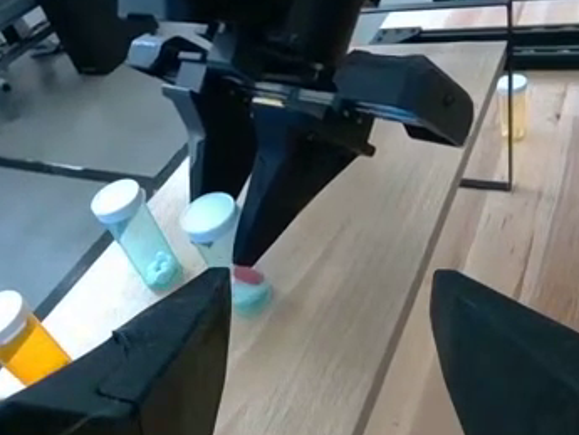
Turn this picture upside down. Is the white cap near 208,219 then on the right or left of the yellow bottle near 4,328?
Left.
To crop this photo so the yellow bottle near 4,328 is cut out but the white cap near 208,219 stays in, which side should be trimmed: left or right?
Left.
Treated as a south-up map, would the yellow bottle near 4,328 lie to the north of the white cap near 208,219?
Yes.
